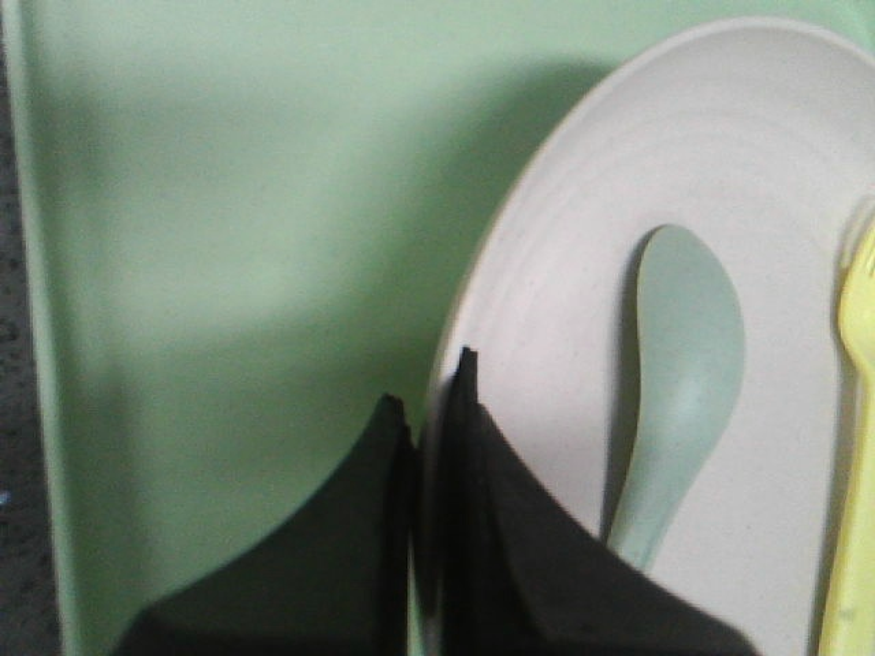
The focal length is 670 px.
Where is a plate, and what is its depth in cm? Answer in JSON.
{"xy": [733, 135], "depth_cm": 19.1}
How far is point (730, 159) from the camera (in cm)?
19.4
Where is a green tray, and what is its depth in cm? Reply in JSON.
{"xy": [265, 183], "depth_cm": 16.9}
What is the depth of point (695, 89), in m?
0.175
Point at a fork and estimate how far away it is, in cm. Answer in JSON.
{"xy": [849, 614], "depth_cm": 21.9}
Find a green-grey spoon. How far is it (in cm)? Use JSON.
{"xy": [691, 328], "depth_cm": 19.2}
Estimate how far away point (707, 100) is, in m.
0.180
